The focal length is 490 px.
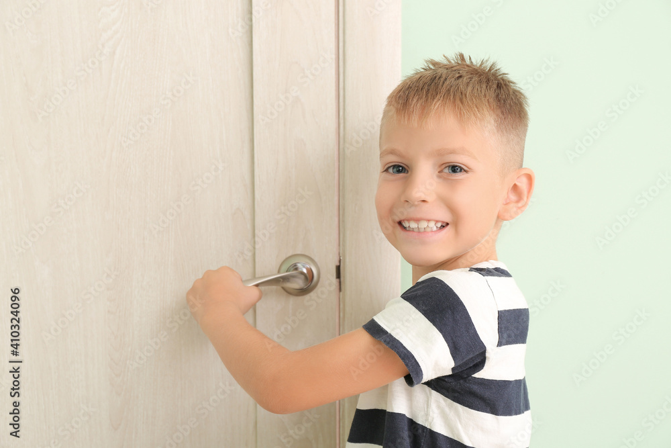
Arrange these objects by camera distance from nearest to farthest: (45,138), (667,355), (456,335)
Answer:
(456,335) → (45,138) → (667,355)

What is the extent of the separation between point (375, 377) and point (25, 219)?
0.62 metres

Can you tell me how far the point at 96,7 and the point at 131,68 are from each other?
0.11 metres

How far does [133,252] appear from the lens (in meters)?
0.83

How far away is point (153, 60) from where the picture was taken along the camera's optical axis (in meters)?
0.82

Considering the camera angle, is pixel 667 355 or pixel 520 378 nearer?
pixel 520 378

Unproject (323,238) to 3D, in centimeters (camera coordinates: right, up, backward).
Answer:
(-2, -2, -84)

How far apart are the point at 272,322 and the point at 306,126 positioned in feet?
1.11

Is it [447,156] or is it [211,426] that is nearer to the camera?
[447,156]

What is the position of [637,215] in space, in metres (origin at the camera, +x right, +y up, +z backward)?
(0.58, 0.02, -0.94)

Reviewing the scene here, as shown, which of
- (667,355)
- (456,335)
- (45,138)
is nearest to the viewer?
(456,335)

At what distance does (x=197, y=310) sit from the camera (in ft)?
2.59

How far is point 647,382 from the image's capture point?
966 millimetres

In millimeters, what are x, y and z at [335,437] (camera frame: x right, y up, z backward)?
(-1, -375, -864)

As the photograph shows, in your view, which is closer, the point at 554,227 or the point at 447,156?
the point at 447,156

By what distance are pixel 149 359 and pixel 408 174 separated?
0.54 meters

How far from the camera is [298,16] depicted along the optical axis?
2.66 feet

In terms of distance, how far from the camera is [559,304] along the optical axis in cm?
95

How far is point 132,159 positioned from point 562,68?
79 centimetres

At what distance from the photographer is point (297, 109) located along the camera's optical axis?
0.83 metres

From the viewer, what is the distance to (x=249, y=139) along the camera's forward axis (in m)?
0.85

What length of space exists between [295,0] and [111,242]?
0.51 metres

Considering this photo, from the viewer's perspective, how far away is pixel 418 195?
69 centimetres
